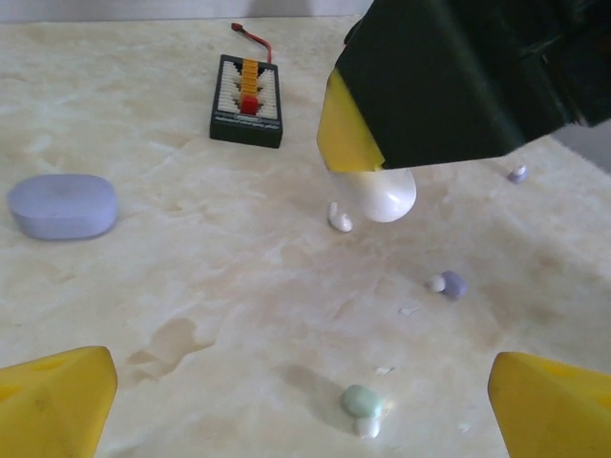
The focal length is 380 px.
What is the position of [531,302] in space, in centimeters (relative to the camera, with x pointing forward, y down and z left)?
(30.1, 5.7, -18.8)

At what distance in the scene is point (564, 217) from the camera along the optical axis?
40.2 centimetres

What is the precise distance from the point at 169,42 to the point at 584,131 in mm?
623

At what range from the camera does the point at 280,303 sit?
24.7 cm

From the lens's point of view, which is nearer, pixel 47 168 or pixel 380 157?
pixel 380 157

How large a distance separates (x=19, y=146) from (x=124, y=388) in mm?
216

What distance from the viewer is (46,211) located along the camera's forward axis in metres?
0.223

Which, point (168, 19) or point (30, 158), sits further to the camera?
point (168, 19)

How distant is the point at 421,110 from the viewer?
0.338ft

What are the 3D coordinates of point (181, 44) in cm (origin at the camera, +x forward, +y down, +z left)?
(46.4, -23.4, 14.6)

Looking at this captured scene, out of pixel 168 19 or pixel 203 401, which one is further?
pixel 168 19

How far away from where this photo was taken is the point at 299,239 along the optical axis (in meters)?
0.290

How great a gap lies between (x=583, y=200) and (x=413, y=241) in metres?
0.269

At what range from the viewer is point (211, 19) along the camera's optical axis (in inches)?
21.19

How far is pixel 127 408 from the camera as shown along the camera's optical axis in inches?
7.31

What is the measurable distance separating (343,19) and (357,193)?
2.128 feet

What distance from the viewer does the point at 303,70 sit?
496mm
